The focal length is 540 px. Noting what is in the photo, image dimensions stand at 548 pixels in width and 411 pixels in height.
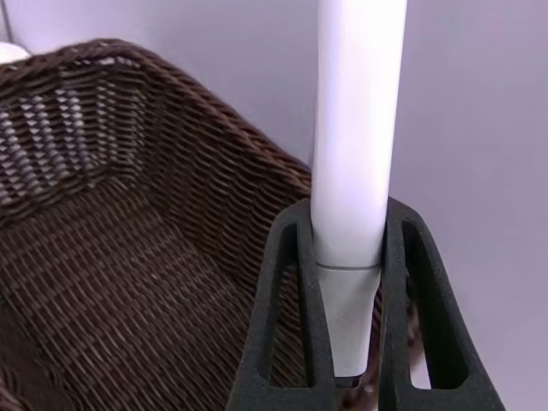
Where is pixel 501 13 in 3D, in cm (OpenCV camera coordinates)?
(8.7, -7.3, 20.7)

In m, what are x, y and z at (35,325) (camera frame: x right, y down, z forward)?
(-0.142, 0.072, 0.320)

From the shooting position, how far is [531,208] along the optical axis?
0.744ft

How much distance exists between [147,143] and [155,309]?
12.2 centimetres

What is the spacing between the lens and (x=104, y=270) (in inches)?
13.96

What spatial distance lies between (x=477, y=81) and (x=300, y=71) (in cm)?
10.2

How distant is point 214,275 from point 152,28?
17.6 cm

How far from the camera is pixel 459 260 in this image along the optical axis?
0.873 feet

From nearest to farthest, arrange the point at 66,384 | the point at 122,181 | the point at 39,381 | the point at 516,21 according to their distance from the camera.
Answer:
1. the point at 516,21
2. the point at 39,381
3. the point at 66,384
4. the point at 122,181

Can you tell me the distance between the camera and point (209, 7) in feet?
1.09

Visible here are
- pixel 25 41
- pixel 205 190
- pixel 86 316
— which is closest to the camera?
pixel 86 316

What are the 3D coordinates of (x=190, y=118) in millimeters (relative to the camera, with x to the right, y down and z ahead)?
(-53, -55, 350)

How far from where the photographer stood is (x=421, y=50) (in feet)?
0.78

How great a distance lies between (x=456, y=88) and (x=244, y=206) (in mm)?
151

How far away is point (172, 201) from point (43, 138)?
0.309 feet

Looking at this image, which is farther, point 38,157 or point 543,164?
point 38,157

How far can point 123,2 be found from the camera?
0.40 m

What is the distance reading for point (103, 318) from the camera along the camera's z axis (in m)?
0.33

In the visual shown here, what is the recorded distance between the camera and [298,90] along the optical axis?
0.995ft

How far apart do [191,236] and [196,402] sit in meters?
0.12

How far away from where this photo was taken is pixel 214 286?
0.36m

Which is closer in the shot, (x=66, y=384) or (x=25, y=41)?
(x=66, y=384)

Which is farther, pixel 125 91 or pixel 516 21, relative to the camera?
pixel 125 91
